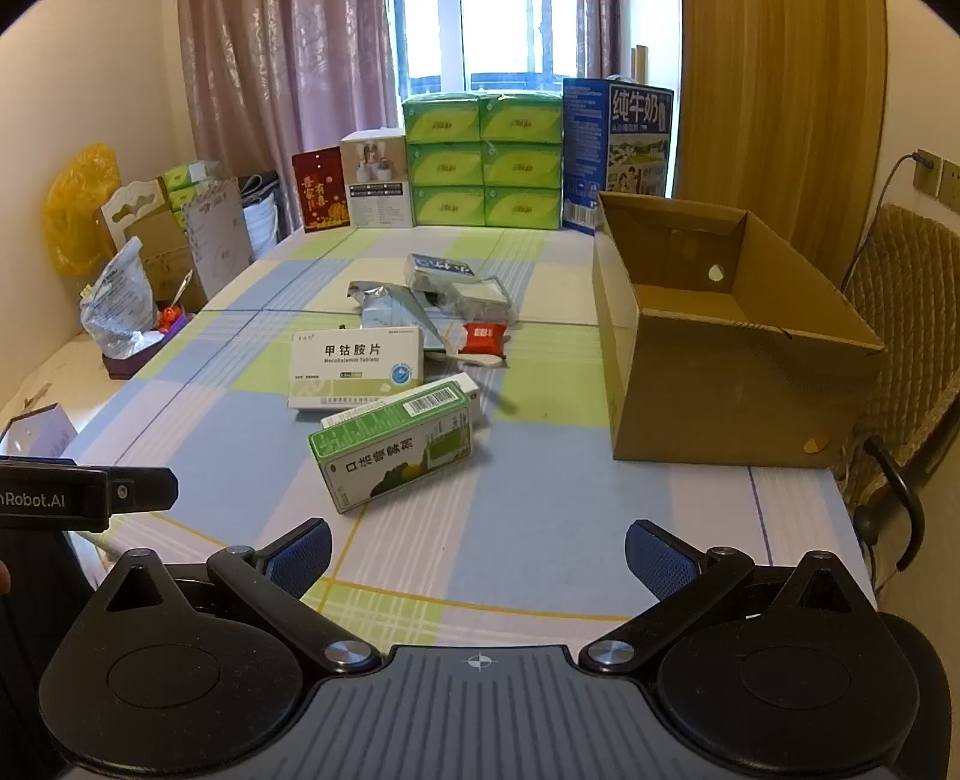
**The green medicine box @ (x=396, y=447) — real length?**
4.4 in

**So which is further, the blue milk carton or the white tablet box @ (x=357, y=369)?**
the blue milk carton

**Would you mind estimating how wide the green medicine box @ (x=396, y=447) is?**
2.4 in

**Work out which of the green medicine box @ (x=396, y=447) and the small red packet is closer to the camera.**
the green medicine box

**What's the z-distance of the open cardboard box @ (x=720, y=366) from the camera?**
10.6 in

